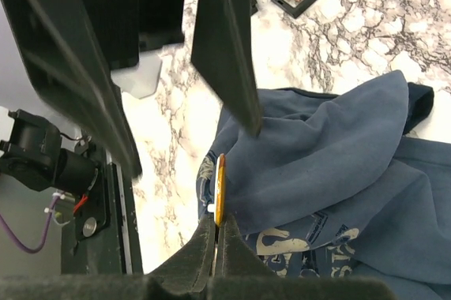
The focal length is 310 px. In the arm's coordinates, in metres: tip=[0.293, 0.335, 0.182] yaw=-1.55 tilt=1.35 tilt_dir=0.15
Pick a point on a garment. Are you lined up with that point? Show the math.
Garment: at (336, 196)
Where the gripper would land, going straight down: (257, 241)
Offset right in the image ≈ 0.046 m
Offset up in the image ≈ 0.023 m
Image right, in the arm's axes = (cos(yaw), sin(yaw)) = (cos(-1.55), sin(-1.55)) = (0.021, -1.000)
Image up, in the arm's axes = (-sin(yaw), cos(yaw)) = (1.000, 0.021)
Move = offset right · image right + offset up · image up = 0.046 · (0.021, -1.000) + 0.023 · (1.000, 0.021) = (0.024, -0.046) m
Target = tip + move = (0.293, 0.335) + (0.024, -0.046) = (0.317, 0.289) m
Length of the move = √(0.024² + (-0.046)²) = 0.052 m
Lined up (within 0.02 m)? 0.052 ≥ 0.02, so no
